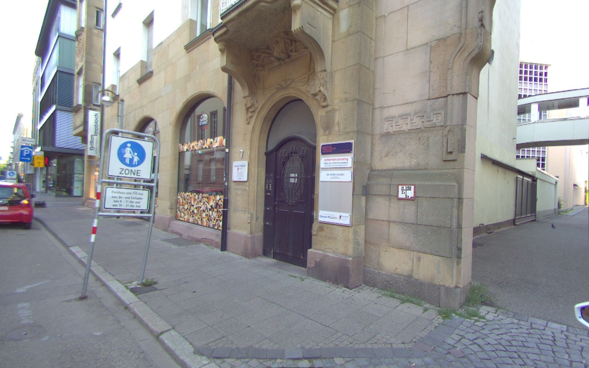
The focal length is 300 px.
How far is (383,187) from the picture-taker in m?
4.31

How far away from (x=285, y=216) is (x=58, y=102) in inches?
1205

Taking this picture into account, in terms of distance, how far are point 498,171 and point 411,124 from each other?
358 inches

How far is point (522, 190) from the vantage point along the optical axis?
1461 centimetres

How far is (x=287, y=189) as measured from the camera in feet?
23.0

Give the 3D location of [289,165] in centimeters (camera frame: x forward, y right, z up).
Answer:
(664, -16, 43)

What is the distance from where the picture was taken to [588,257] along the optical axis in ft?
20.4

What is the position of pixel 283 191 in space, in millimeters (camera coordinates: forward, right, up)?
(6882, -293, -120)

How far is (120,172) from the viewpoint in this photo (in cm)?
445

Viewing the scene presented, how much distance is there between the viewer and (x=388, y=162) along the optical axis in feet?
14.3

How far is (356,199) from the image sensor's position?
4.43 m

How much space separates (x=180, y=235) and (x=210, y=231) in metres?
1.46

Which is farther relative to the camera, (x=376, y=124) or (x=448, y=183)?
(x=376, y=124)

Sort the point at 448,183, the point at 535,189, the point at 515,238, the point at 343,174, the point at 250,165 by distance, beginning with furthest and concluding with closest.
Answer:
the point at 535,189
the point at 515,238
the point at 250,165
the point at 343,174
the point at 448,183

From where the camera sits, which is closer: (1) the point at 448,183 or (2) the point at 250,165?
(1) the point at 448,183

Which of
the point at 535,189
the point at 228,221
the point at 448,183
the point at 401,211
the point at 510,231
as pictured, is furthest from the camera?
the point at 535,189

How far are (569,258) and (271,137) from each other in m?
6.55

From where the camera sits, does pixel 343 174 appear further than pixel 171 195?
No

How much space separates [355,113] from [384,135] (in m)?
0.54

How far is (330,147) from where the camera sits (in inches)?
181

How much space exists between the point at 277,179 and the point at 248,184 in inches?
26.1

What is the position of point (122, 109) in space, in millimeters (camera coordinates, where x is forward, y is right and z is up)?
(12494, -7207, 3068)

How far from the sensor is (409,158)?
13.6 feet
